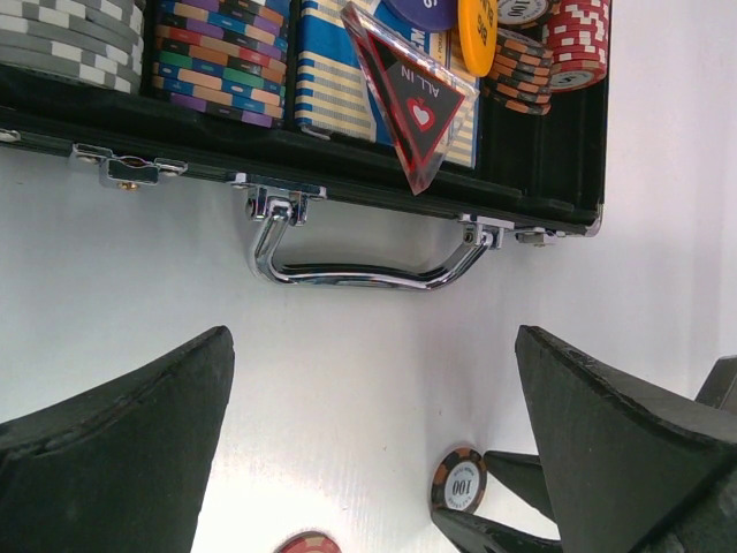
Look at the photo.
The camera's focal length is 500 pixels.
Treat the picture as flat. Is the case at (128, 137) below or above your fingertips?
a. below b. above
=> b
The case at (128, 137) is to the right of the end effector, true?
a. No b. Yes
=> a
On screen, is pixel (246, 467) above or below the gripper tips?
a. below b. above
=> a
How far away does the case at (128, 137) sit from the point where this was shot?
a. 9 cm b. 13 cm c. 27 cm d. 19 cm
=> b
